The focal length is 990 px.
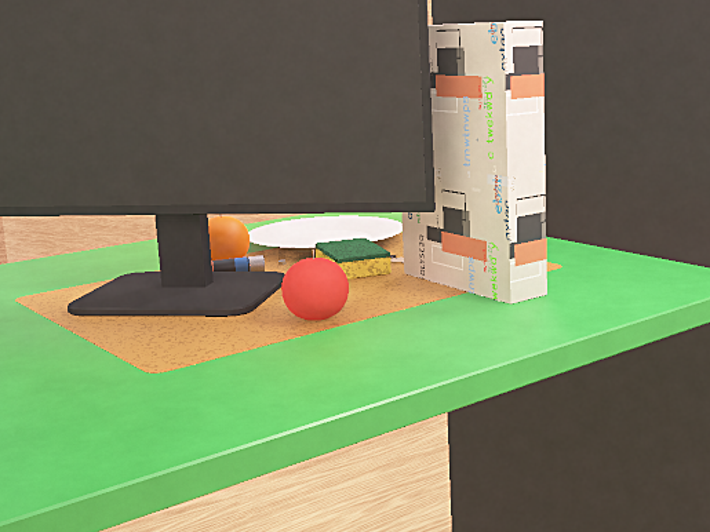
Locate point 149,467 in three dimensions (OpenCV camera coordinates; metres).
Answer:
(-0.146, 0.145, 0.736)

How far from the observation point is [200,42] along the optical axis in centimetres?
112.7

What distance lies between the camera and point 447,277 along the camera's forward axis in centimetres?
117.9

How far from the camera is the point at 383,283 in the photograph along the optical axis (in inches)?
47.86

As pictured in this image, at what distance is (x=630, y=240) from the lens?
1.505m

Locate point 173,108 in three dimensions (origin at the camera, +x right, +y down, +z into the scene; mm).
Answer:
(-207, -180, 1153)

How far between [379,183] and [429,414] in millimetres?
341

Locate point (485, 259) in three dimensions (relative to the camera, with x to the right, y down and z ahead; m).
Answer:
(0.147, -0.007, 1.111)

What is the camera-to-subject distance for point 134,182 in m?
1.185

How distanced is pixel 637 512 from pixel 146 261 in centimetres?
87.2

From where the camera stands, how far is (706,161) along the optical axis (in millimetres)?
1361

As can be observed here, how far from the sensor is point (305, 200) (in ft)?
3.749

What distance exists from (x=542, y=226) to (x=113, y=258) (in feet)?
2.147

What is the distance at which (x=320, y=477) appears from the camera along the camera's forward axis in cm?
285.6

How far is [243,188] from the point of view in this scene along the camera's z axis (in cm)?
115.6
